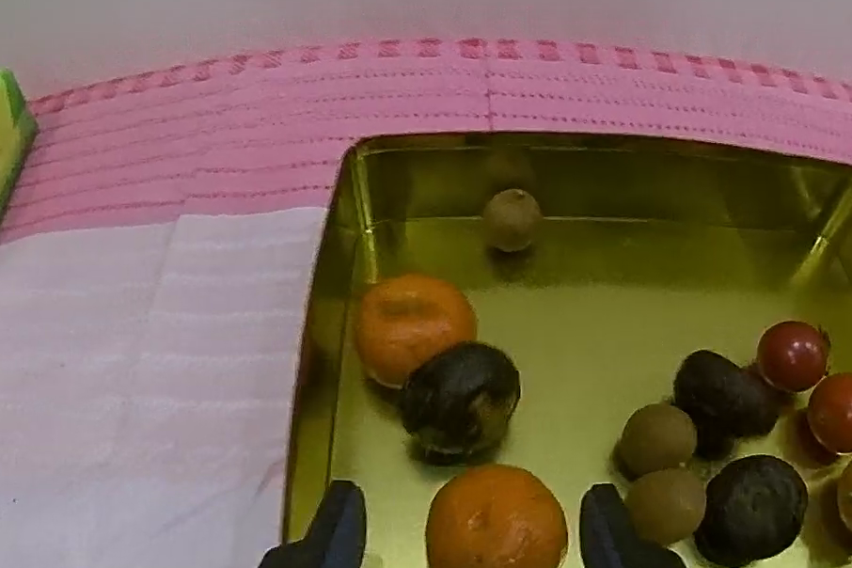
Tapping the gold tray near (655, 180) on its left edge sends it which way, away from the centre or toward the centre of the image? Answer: away from the centre
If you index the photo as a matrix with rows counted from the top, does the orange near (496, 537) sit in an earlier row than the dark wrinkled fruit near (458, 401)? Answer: no
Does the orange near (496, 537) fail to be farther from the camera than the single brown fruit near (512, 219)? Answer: yes
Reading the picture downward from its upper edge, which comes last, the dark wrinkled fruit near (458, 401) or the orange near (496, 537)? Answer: the orange
